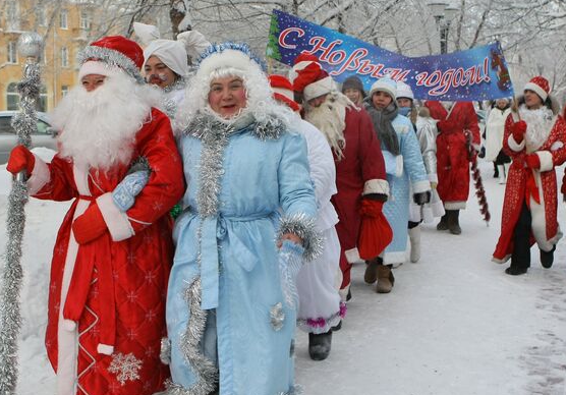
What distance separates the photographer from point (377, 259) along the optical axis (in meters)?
7.23

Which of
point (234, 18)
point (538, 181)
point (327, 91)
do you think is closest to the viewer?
point (327, 91)

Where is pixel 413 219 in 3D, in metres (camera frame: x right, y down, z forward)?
(1.34, 0.22, 8.15)

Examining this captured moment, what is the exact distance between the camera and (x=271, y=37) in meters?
7.94

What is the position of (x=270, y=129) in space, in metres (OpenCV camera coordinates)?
(-0.06, -0.31, 3.64)

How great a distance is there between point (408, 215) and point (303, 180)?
4149 mm

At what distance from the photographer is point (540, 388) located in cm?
461

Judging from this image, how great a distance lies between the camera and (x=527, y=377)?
15.8 ft

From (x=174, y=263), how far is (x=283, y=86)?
186cm

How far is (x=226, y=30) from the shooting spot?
13822mm

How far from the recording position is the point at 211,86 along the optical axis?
12.2 ft

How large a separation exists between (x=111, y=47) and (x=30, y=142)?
1.90 ft

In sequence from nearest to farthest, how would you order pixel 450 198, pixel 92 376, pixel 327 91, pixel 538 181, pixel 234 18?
pixel 92 376
pixel 327 91
pixel 538 181
pixel 450 198
pixel 234 18

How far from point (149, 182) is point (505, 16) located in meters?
18.0

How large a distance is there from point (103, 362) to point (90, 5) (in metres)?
8.92

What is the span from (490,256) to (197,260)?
5.67m

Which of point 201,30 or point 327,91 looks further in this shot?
point 201,30

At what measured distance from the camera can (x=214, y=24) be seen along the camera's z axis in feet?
45.2

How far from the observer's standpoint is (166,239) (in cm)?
378

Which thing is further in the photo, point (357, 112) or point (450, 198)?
point (450, 198)

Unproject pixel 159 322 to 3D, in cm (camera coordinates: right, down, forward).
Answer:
(-57, 58, 365)

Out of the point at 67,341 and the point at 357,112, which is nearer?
the point at 67,341

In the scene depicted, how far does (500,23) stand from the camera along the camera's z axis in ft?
68.0
